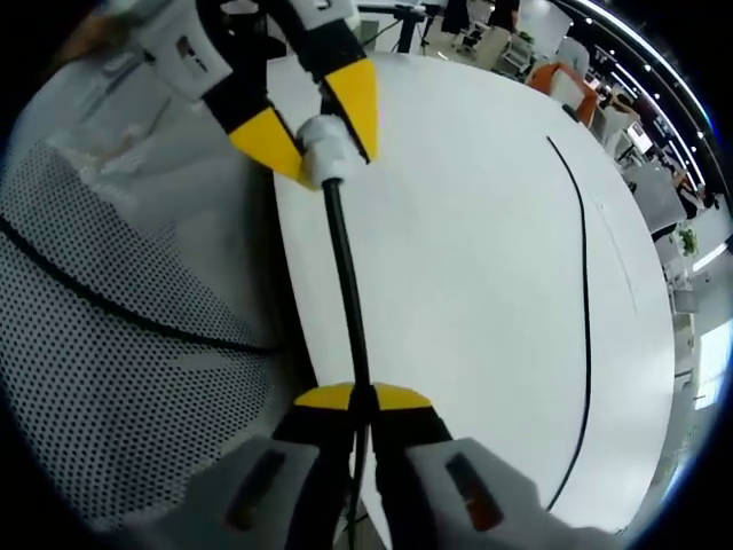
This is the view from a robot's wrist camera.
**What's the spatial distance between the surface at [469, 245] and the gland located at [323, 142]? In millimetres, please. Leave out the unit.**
172

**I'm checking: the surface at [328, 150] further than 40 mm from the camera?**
yes

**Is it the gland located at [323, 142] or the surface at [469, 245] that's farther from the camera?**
surface at [469, 245]

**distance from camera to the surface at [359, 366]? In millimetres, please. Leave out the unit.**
104

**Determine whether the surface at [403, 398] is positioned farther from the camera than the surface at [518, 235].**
no

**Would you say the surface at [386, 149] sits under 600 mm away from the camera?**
yes

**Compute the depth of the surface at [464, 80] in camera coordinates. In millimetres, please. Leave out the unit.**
371

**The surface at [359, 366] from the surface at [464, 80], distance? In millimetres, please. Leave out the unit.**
589

